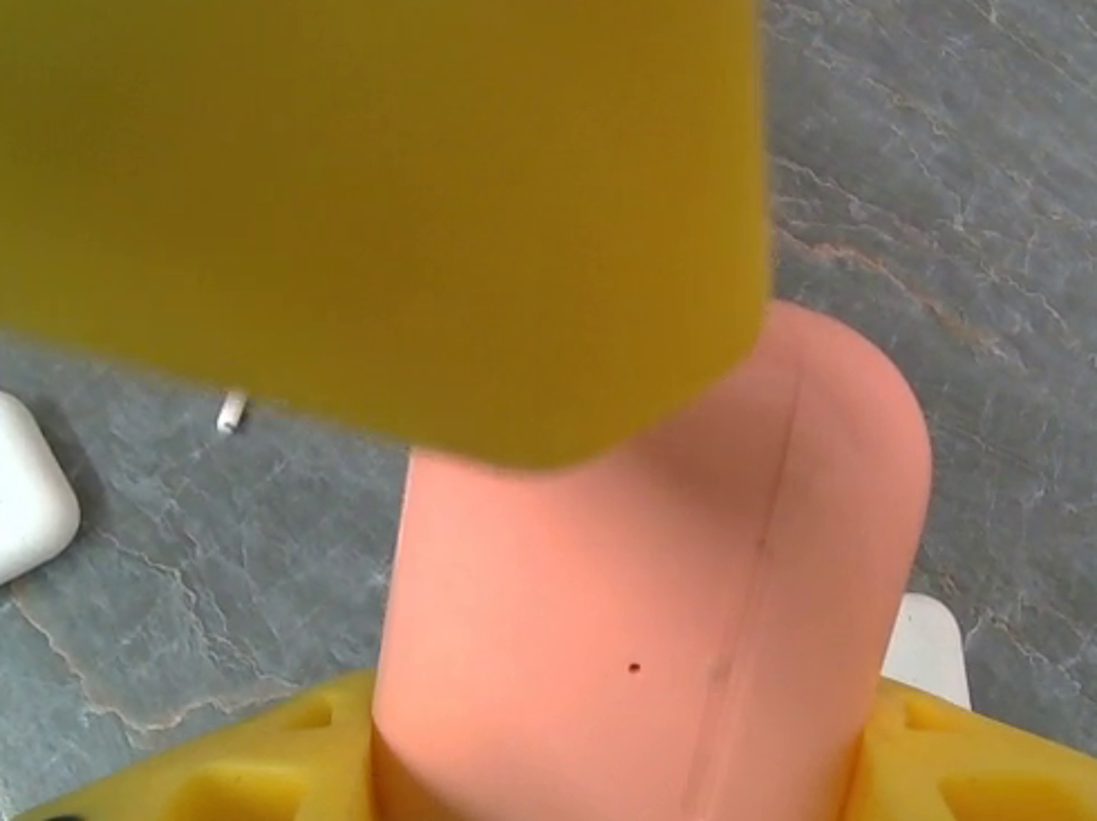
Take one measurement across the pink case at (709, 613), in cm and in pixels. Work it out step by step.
Real span ~ 4.1 cm
Edge pixels: (402, 540), (881, 655)
Span in pixels = sqrt((881 - 402)**2 + (655 - 540)**2) = 493 px
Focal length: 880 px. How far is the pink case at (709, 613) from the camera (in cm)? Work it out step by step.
Depth = focal length * real span / span in pixels = 880 * 4.1 / 493 = 7.3 cm
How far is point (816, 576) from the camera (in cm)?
6.8
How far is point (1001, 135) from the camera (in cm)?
41.6
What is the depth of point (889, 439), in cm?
6.9
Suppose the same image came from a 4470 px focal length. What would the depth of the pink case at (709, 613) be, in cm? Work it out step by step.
Depth = focal length * real span / span in pixels = 4470 * 4.1 / 493 = 37.2 cm
